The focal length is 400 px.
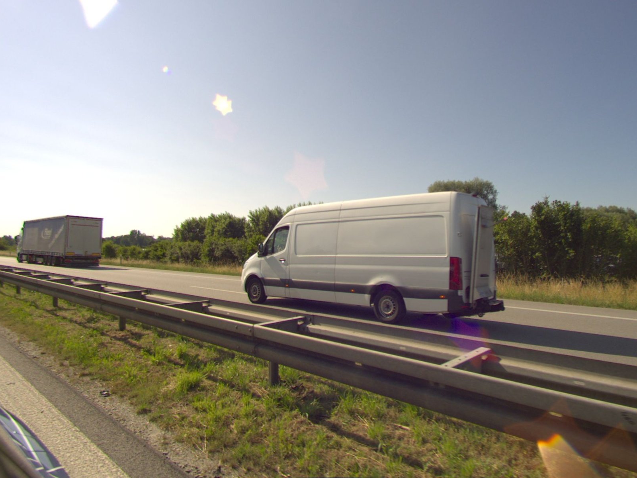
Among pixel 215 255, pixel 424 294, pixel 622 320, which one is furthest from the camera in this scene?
pixel 215 255

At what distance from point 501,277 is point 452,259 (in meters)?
0.91

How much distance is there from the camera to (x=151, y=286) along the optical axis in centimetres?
1635

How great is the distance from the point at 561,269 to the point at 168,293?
11.6 m

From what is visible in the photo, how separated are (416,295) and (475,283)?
118 cm

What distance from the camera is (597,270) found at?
18.0 feet

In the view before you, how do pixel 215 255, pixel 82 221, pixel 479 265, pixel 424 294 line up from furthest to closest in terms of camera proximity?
pixel 215 255, pixel 82 221, pixel 424 294, pixel 479 265

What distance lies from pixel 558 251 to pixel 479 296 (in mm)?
1377

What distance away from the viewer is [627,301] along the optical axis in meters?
5.42

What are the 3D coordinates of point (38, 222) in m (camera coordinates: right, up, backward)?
(-25.21, 1.44, -37.03)

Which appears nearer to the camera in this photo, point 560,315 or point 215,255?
point 560,315

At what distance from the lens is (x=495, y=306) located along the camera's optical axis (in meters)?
6.50

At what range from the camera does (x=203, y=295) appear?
12965mm

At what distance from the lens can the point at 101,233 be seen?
31.3 m

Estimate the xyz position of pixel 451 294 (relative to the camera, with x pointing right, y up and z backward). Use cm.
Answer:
(237, -96, -697)

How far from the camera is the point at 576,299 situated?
18.5ft

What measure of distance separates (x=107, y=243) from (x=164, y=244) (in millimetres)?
28691

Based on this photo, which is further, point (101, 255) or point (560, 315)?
point (101, 255)

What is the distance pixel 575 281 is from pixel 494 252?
1249 mm

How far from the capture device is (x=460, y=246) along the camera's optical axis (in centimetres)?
691

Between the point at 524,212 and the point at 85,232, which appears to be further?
the point at 85,232

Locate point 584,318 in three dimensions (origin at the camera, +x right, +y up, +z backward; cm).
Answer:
(384, -112, -557)

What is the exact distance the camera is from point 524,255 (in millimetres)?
6188
